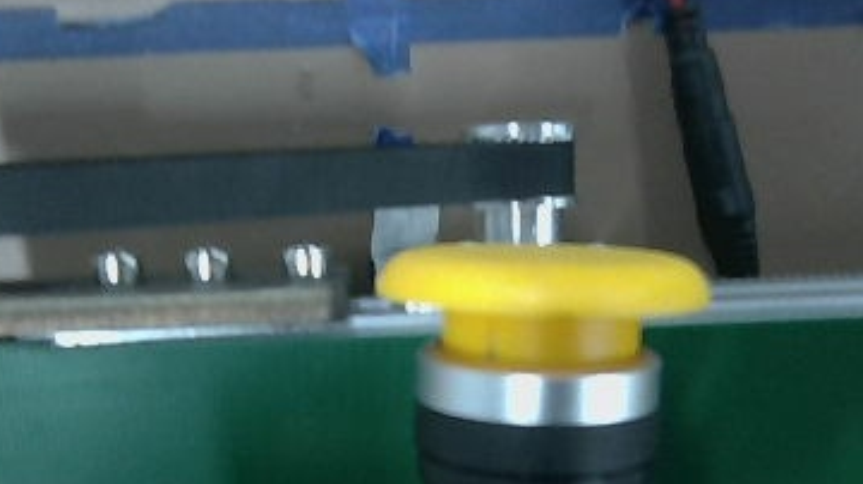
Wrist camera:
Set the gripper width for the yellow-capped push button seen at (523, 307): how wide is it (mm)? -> approx. 14 mm
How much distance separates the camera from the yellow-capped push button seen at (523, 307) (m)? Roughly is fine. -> approx. 0.12 m
